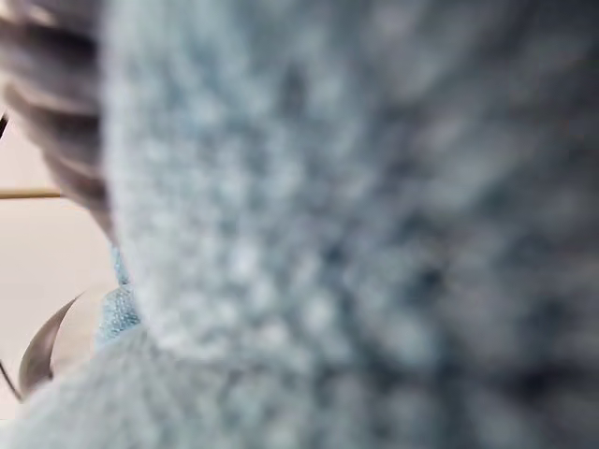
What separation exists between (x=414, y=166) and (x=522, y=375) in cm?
3.8

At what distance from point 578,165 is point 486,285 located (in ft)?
0.081

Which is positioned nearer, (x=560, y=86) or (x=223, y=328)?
(x=560, y=86)

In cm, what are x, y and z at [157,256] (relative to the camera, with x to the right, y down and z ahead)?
(-3.6, 0.6, 7.5)

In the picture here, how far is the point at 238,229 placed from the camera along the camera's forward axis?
6.7cm

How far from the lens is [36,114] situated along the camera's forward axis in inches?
2.58

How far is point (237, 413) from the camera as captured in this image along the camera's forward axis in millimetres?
61

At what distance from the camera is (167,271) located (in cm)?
7.7

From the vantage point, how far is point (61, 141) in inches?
2.59

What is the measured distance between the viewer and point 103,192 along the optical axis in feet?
0.243

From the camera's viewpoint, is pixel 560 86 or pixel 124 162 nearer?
pixel 560 86

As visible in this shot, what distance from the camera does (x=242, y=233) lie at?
0.224ft

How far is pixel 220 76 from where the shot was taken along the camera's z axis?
68mm

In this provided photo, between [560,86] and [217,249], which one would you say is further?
[217,249]

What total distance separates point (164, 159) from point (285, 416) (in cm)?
6.0

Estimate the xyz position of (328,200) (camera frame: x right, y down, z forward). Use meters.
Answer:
(0.008, -0.008, 0.062)

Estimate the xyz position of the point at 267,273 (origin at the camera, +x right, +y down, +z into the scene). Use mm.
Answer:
(-8, 12, 88)

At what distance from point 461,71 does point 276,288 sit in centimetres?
6.4

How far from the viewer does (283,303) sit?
0.079 meters
